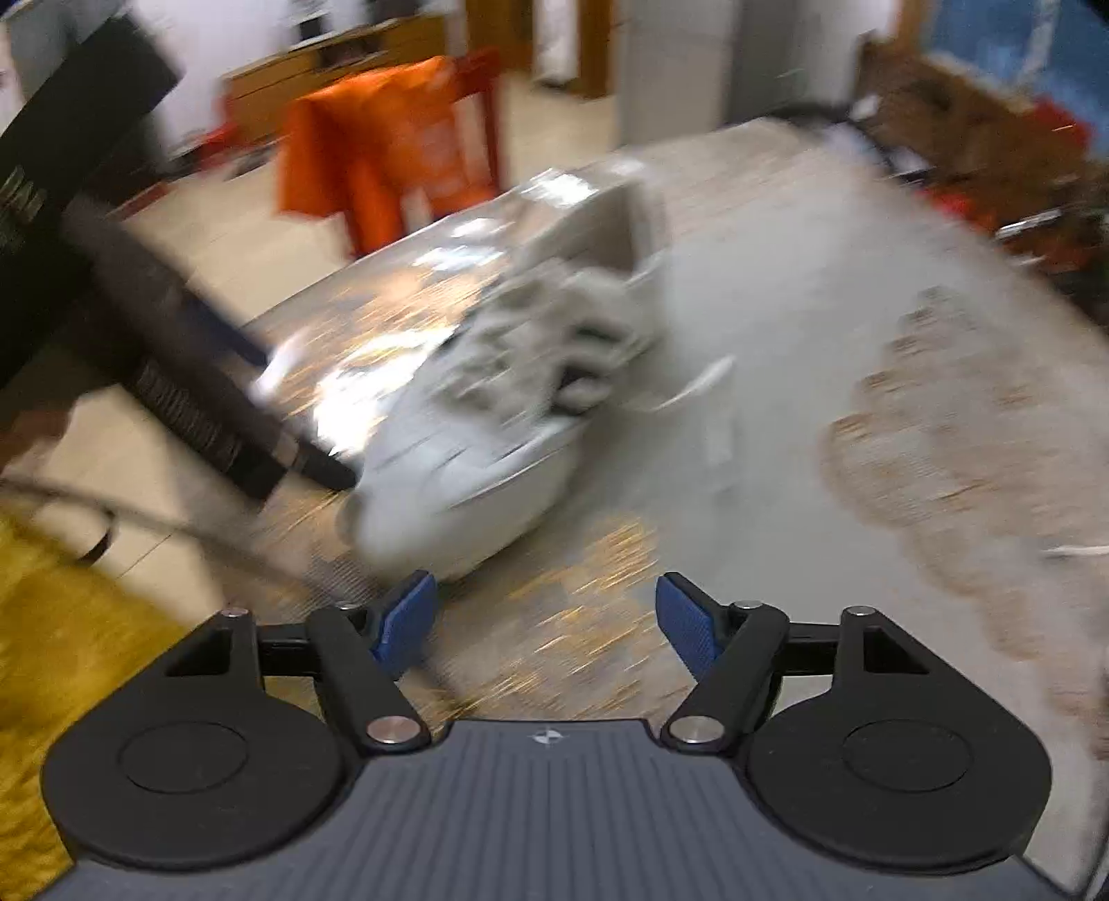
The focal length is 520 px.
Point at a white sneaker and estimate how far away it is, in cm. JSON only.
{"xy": [471, 455], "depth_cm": 20.1}
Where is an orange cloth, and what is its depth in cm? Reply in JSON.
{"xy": [371, 138], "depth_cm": 66.2}
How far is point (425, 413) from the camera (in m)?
0.21
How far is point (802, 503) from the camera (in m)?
0.24
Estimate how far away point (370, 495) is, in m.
0.20
